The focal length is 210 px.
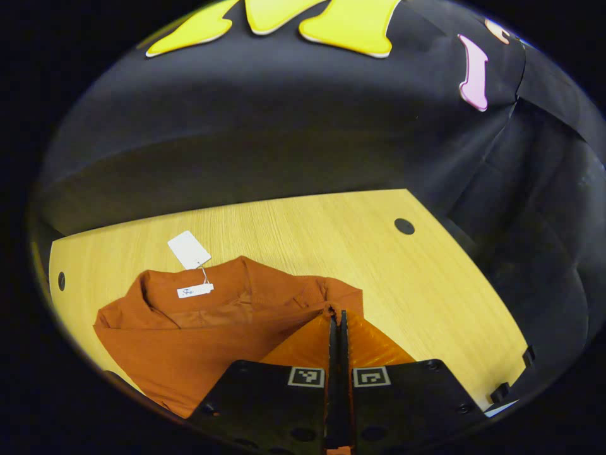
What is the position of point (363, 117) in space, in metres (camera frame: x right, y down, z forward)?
(0.093, -0.215, 0.289)

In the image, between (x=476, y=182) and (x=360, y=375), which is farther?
(x=476, y=182)

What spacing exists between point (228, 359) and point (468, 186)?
3.172ft

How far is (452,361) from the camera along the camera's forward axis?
0.19m

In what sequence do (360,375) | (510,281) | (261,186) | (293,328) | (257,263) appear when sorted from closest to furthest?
(360,375)
(293,328)
(257,263)
(261,186)
(510,281)

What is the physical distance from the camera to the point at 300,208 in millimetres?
412

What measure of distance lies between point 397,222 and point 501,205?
57.1 cm

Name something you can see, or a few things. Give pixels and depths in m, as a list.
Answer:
- table (381, 265): 0.334 m
- sleeve (322, 295): 0.267 m
- shirt (192, 335): 0.187 m

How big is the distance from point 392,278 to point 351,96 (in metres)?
0.35

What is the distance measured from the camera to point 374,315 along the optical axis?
25.8 cm

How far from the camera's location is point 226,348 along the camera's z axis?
0.606 ft

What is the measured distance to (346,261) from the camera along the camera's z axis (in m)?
0.33

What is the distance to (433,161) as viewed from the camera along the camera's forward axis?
0.44 m

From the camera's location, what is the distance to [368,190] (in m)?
0.47

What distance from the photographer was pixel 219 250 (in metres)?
0.30

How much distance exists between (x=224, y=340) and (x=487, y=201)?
3.130ft

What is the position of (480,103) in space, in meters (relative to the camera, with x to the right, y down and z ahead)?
(0.396, -0.352, 0.246)

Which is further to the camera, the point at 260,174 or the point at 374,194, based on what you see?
the point at 374,194
